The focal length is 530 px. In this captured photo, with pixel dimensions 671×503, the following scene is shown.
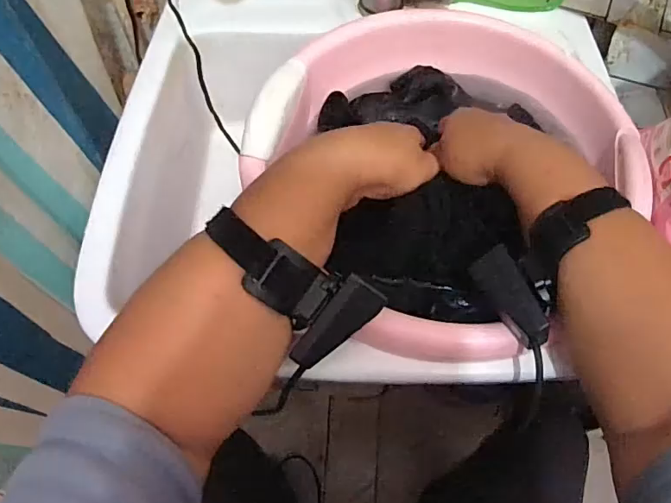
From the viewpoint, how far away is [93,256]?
39.7 centimetres

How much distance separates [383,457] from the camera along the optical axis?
3.588 feet

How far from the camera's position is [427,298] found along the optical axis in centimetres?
43.0

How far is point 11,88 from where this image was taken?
32.8cm

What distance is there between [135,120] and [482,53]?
343 millimetres

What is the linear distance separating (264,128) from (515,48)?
0.842ft

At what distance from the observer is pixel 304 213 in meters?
0.309

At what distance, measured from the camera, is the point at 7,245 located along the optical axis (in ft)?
1.093

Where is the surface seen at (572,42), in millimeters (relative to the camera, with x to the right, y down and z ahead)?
(265, -223, 513)

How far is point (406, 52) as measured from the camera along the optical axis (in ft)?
1.641

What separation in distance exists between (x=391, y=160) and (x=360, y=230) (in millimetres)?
95

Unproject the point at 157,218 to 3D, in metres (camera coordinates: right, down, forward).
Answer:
(-0.170, -0.029, 0.491)

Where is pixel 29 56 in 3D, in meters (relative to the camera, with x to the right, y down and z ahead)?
(-0.243, -0.145, 0.347)

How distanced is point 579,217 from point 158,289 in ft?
0.846

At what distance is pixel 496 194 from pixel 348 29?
0.219 metres

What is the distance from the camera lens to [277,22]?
51.5 centimetres

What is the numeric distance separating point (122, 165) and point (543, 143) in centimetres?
34.2

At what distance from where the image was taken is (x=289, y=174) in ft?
1.048
